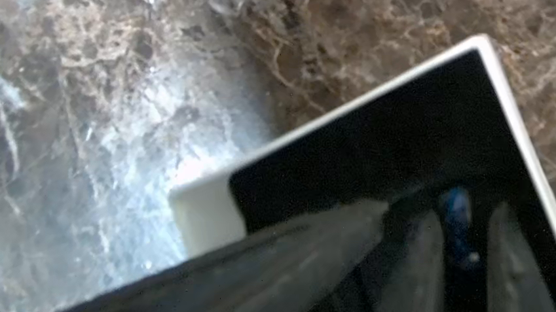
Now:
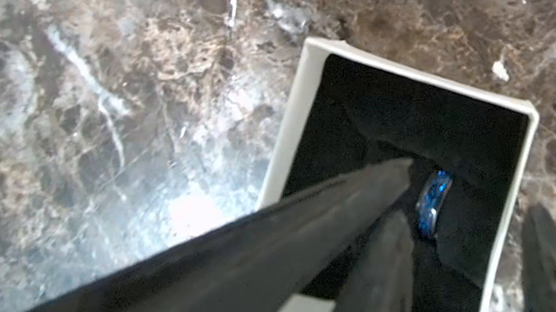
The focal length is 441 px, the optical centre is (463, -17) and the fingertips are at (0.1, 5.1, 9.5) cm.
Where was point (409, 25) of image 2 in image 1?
[375, 13]
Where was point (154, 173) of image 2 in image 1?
[53, 183]
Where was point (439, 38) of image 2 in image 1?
[414, 34]
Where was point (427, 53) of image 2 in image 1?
[397, 52]
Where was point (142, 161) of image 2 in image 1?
[39, 166]
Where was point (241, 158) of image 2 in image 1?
[158, 172]
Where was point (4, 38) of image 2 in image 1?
out of view
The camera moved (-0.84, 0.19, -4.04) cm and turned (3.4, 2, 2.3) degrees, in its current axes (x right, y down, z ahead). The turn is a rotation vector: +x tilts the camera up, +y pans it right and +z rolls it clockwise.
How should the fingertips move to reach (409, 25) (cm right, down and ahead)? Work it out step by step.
In image 1: (375, 13)
Lens distortion: small
Without the rotation = (375, 13) rotated by (-3.4, -2, -2.3) degrees = (360, 44)
Parallax in x = 360 − 409 = -49 px
Pixels from centre = 360 − 463 = -103 px
Depth = (focal length × move right − pixels from centre × move ahead) / parallax = (441 × (-0.84) − (-103) × (-4.04)) / (-49) = (-370.44 − 416.12) / (-49) = -786.56 / (-49) = 16.1 cm
Right of the camera = (x − centre x) × depth / focal length = (409 − 463) × 16.1 / 441 = -2.0 cm
Down from the camera = (y − centre y) × depth / focal length = (25 − (-17)) × 16.1 / 441 = 1.5 cm
From the fingertips = (right, down, depth) − fingertips = (-2.0, 1.5, 16.1) − (0.1, 5.1, 9.5) = (-2.1, -3.6, 6.6) cm
Would closing now pinch that exact spot? no
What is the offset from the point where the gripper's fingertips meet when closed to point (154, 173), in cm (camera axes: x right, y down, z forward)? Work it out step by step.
In image 1: (53, 183)
Lens distortion: small
Without the rotation = (53, 183) rotated by (-3.4, -2, -2.3) degrees = (19, 241)
Parallax in x = 19 − 154 = -135 px
Pixels from centre = 19 − 463 = -444 px
Depth = (focal length × move right − pixels from centre × move ahead) / parallax = (441 × (-0.84) − (-444) × (-4.04)) / (-135) = (-370.44 − 1793.76) / (-135) = -2164.2 / (-135) = 16.0 cm
Right of the camera ≈ -11.3 cm
Down from the camera ≈ 6.5 cm
From the fingertips = (right, down, depth) − fingertips = (-11.3, 6.5, 16.0) − (0.1, 5.1, 9.5) = (-11.4, 1.4, 6.5) cm
Would closing now pinch that exact spot? no
